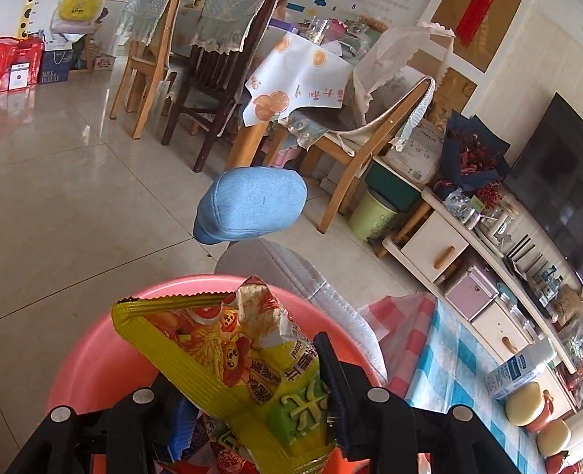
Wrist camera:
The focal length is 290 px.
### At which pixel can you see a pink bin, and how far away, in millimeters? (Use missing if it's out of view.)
[84, 371], 114 millimetres

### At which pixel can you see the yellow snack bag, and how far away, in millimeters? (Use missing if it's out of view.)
[235, 371], 82 millimetres

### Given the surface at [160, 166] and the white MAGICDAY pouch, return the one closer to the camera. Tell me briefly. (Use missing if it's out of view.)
missing

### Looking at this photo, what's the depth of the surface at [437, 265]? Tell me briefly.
The depth is 1327 millimetres.

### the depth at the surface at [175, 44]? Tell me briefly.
Roughly 1181 millimetres from the viewpoint.

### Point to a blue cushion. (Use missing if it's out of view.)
[251, 204]

